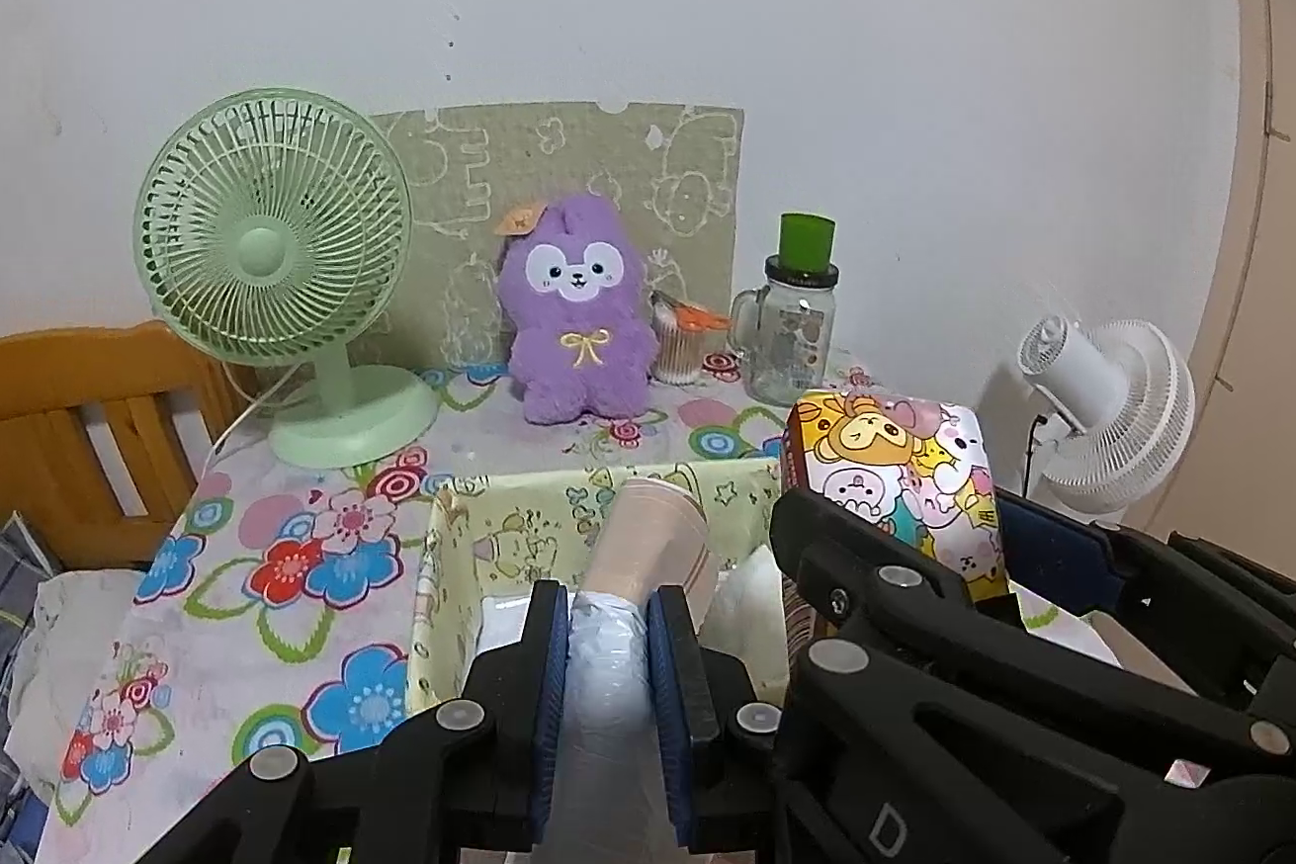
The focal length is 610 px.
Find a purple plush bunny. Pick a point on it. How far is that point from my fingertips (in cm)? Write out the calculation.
Where the fingertips would meet: at (600, 600), depth ≈ 13.1 cm
Purple plush bunny: at (576, 315), depth ≈ 53.7 cm
Ahead = object depth − fingertip depth = 53.7 − 13.1 = 40.6 cm
Right of the fingertips ≈ -2.2 cm
Down from the fingertips ≈ -14.7 cm
Distance = √(ahead² + right² + down²) = √(40.6² + (-2.2)² + (-14.7)²) = 43.2 cm
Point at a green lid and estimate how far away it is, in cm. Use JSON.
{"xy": [807, 244], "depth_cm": 51.2}
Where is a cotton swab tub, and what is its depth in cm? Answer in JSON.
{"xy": [680, 345], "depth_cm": 60.7}
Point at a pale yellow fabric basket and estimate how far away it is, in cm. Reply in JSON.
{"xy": [438, 543], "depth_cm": 28.8}
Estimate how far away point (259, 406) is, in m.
0.593
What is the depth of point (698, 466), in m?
0.337
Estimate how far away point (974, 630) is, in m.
0.065
